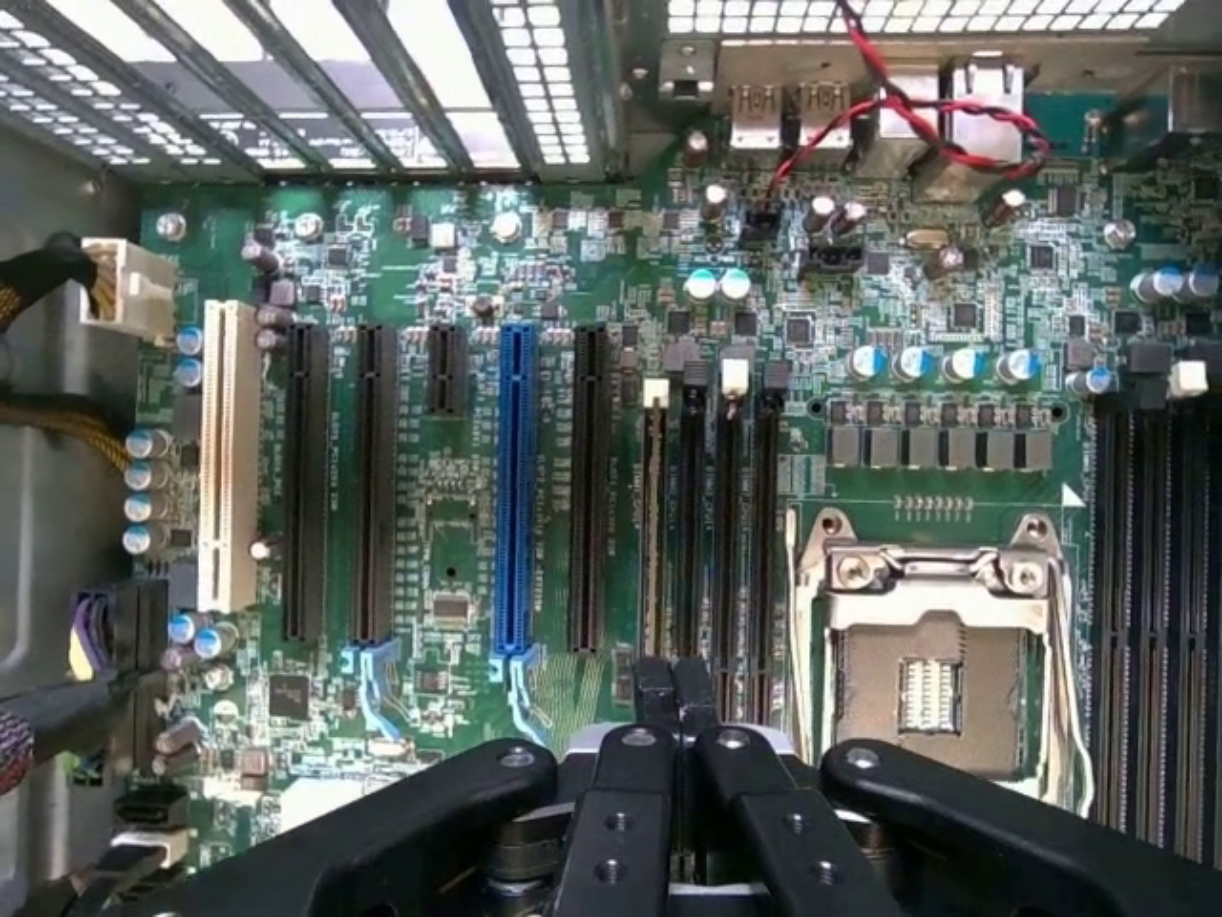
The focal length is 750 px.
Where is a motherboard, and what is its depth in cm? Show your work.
Position in the image: (482, 447)
Endpoints: (129, 503), (1094, 457)
Span in pixels = sqrt((1094 - 129)**2 + (503 - 457)**2) = 966 px
Physical span ~ 27.0 cm
Depth = focal length * physical span / span in pixels = 750 * 27.0 / 966 = 21.0 cm
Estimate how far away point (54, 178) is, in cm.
19.8
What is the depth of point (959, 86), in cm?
17.9
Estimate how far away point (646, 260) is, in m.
0.213
